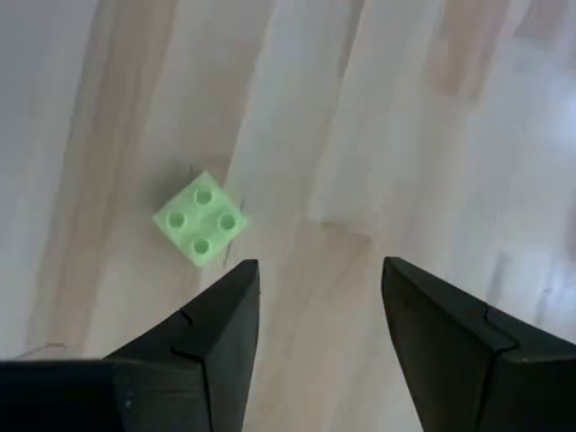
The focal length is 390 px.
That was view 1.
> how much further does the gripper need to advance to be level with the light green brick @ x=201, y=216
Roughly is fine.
Ignoring sideways offset, the light green brick @ x=201, y=216 is ahead of the fingertips along the tool axis by 71 mm.
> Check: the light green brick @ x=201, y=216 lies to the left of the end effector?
yes
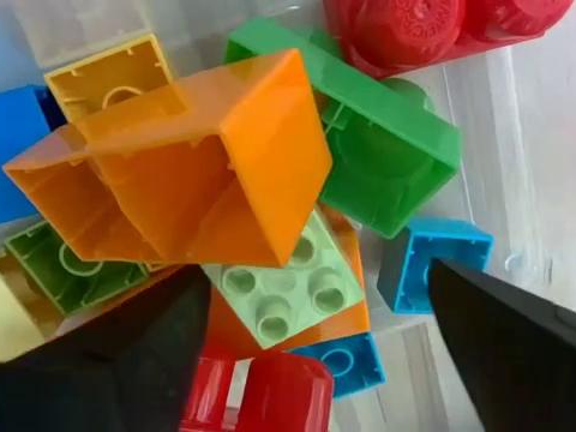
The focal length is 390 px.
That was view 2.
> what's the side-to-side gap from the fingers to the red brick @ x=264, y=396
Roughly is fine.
In the left-right direction, the red brick @ x=264, y=396 is displaced from the claw by 19 mm to the left.
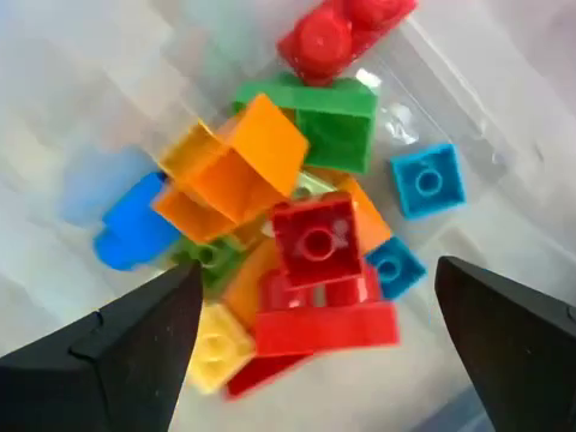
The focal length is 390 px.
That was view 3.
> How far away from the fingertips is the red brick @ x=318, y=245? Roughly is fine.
From the fingertips, the distance to the red brick @ x=318, y=245 comes to 42 mm.
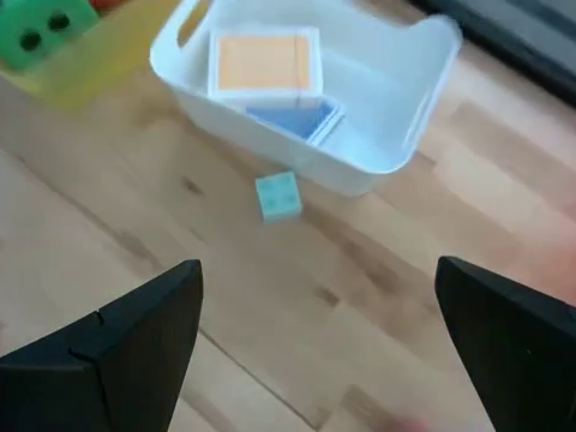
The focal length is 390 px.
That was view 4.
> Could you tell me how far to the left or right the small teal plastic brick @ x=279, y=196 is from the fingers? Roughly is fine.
For the fingers to line up with the small teal plastic brick @ x=279, y=196, the hand should shift 22 mm to the left.
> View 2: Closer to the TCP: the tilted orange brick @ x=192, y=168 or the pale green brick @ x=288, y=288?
Of the tilted orange brick @ x=192, y=168 and the pale green brick @ x=288, y=288, the fingers are closer to the pale green brick.
